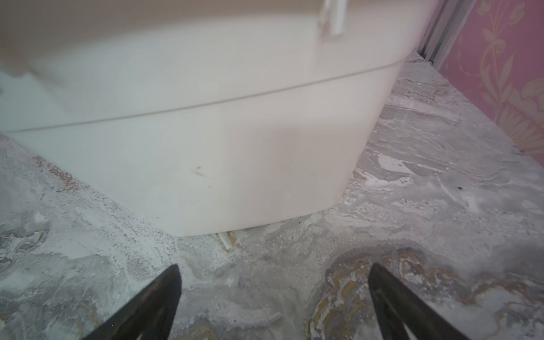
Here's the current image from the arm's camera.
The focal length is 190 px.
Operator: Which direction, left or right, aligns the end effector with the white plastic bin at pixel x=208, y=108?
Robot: left
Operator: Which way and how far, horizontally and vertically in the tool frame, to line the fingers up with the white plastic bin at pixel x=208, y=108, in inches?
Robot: left by 1.0, up by 2.9
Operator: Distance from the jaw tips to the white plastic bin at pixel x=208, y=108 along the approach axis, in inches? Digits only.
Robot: 0.6
